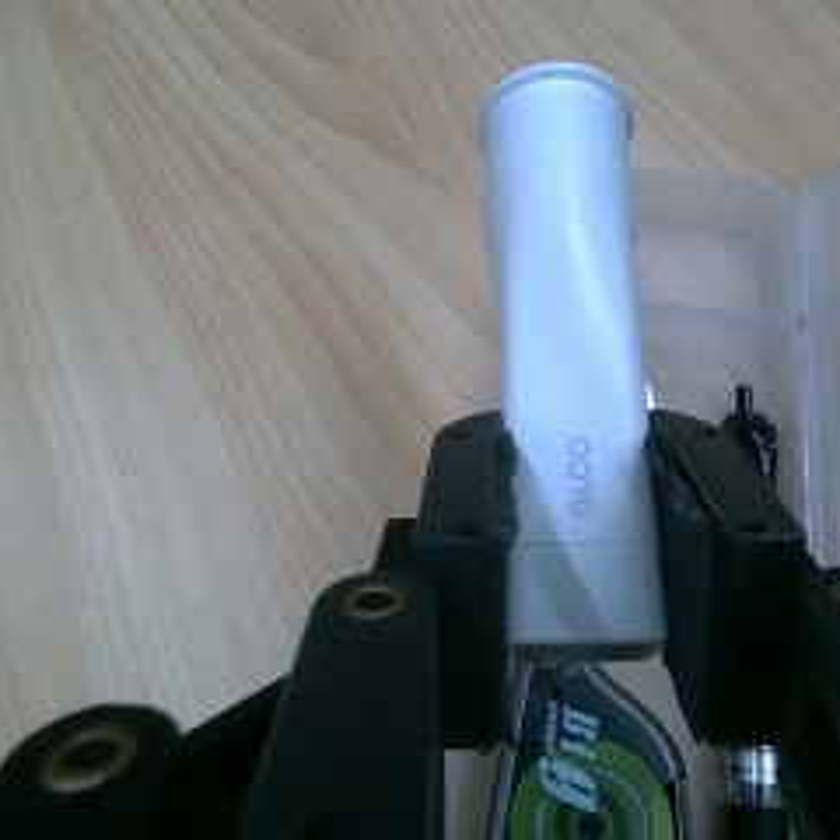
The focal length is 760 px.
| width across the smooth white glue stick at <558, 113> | 1.5 cm |
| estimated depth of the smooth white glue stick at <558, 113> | 9.7 cm |
